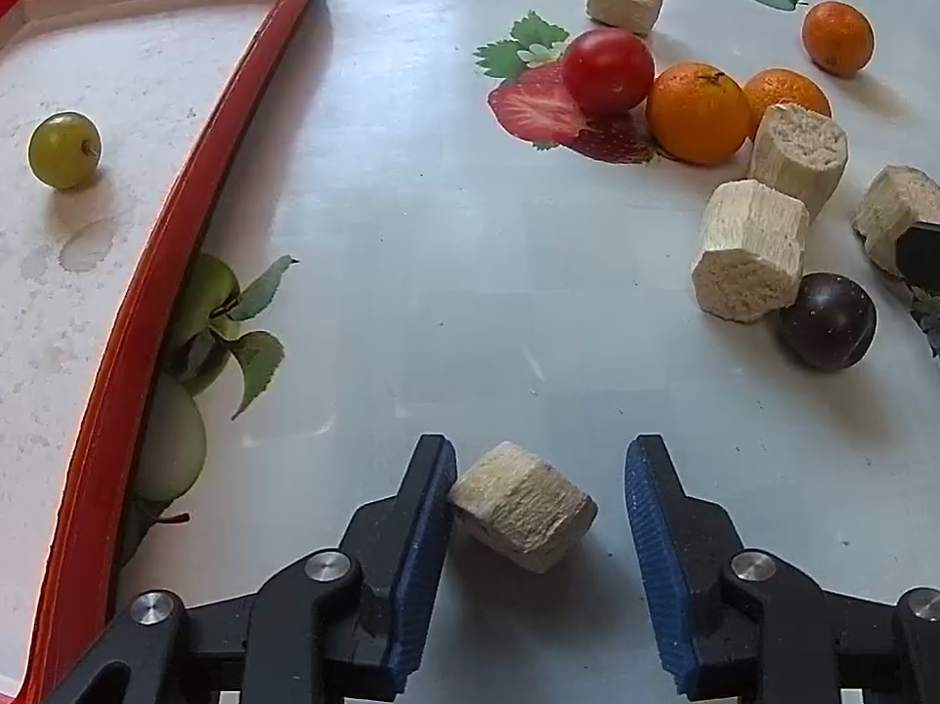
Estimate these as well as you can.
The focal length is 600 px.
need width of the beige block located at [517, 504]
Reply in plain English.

2.4 cm or so.

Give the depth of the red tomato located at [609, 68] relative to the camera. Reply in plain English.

Somewhere near 18.6 cm.

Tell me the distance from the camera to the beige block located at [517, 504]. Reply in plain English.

Close to 10.6 cm.

